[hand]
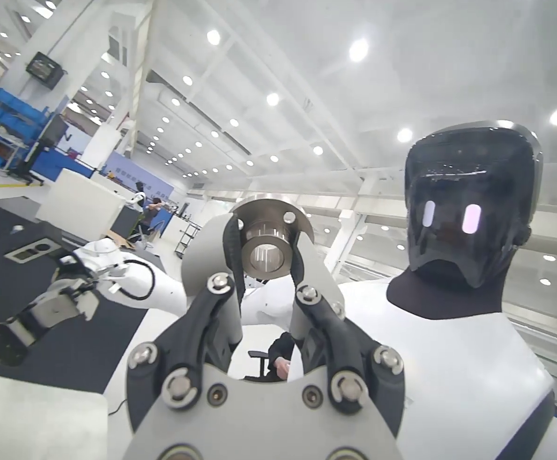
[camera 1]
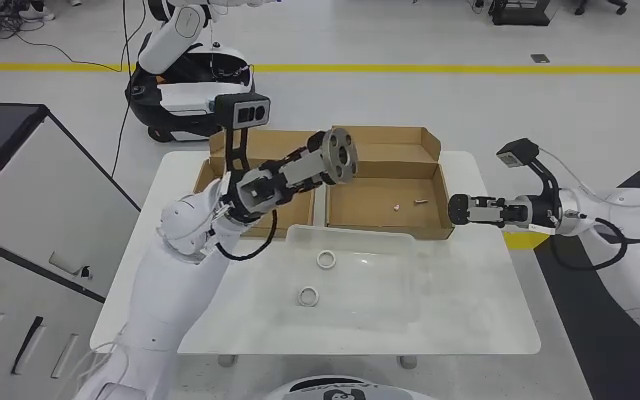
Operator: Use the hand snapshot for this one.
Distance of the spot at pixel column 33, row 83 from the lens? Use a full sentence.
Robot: In camera coordinates, the spot at pixel column 33, row 83 has a depth of 12.2 feet.
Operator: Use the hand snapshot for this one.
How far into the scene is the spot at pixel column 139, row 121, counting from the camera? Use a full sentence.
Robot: The spot at pixel column 139, row 121 sits 24.2 feet from the camera.
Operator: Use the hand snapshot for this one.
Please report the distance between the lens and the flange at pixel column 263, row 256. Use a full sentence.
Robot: The depth of the flange at pixel column 263, row 256 is 0.5 feet.
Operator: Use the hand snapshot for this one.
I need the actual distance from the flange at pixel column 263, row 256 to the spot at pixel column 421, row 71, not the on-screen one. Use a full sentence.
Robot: The straight-line distance between the flange at pixel column 263, row 256 and the spot at pixel column 421, row 71 is 16.4 feet.
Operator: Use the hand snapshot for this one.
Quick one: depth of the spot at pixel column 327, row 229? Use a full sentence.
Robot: By my estimate, the spot at pixel column 327, row 229 is 24.8 feet from the camera.
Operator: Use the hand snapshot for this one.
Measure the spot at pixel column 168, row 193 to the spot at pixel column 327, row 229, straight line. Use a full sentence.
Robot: The actual distance between the spot at pixel column 168, row 193 and the spot at pixel column 327, row 229 is close to 18.0 feet.
